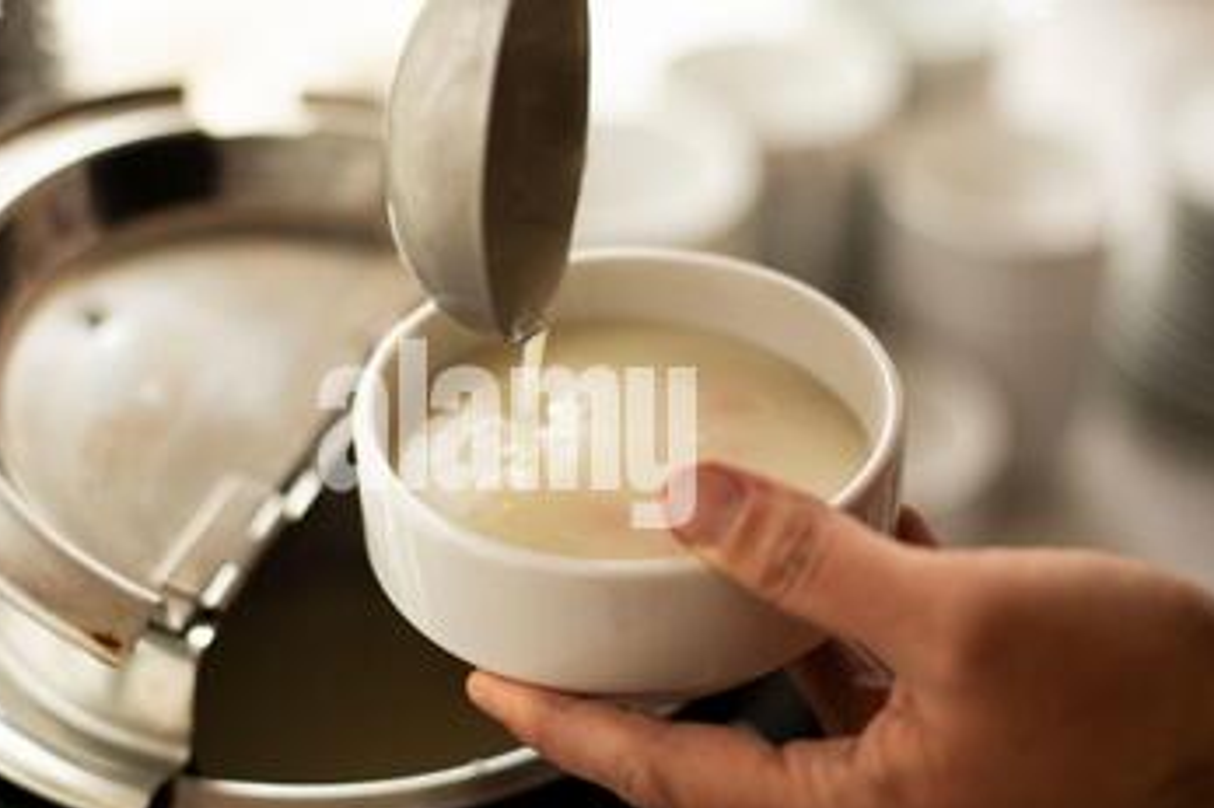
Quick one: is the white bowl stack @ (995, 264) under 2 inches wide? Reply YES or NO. NO.
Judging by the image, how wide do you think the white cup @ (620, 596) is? ~4.6 inches.
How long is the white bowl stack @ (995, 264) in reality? ~5.4 inches.
